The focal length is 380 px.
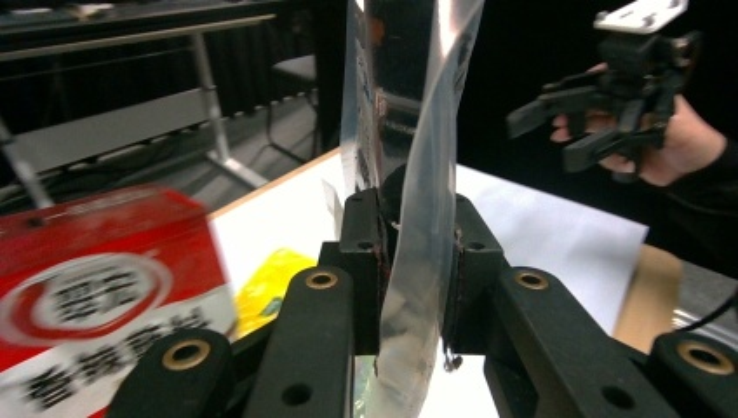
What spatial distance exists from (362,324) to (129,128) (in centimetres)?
186.5

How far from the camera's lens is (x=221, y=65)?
2189mm

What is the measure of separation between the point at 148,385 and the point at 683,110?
445 millimetres

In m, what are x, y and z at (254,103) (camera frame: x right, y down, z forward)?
(-0.733, -0.680, 2.424)

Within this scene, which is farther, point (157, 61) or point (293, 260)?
point (157, 61)

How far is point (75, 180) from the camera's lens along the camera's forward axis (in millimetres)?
1820

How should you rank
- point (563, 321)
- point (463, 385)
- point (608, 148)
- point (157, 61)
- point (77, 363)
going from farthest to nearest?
point (157, 61)
point (463, 385)
point (608, 148)
point (77, 363)
point (563, 321)

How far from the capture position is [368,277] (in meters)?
0.078

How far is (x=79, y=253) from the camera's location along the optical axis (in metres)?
0.221

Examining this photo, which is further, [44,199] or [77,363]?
[44,199]

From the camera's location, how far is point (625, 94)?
12.52 inches

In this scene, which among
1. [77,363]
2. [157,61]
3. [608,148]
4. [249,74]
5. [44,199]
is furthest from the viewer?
[249,74]

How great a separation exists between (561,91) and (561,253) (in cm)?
22.3

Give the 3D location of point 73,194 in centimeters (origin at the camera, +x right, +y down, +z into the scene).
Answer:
(-135.7, -7.0, 172.2)

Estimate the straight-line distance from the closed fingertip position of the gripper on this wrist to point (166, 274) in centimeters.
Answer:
20.9

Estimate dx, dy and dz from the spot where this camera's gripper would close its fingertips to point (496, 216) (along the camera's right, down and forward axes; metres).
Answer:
(0.180, 0.003, 0.445)

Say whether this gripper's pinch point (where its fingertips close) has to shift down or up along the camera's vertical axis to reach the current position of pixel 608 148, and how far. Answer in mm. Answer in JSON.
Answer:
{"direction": "up", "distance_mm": 55}

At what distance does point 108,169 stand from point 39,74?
56.0 centimetres

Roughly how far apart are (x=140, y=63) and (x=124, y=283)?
1.787 meters

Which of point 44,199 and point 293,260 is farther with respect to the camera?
point 44,199

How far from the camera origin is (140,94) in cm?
170.8

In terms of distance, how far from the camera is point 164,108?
1648 mm

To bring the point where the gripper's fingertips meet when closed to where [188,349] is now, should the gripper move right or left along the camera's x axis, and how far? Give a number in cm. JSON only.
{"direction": "left", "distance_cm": 3.8}

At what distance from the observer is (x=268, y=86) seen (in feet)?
7.943

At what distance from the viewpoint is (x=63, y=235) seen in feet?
0.775

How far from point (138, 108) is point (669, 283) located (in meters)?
1.823

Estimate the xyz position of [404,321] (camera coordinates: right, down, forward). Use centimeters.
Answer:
(0.7, 2.4, 7.9)
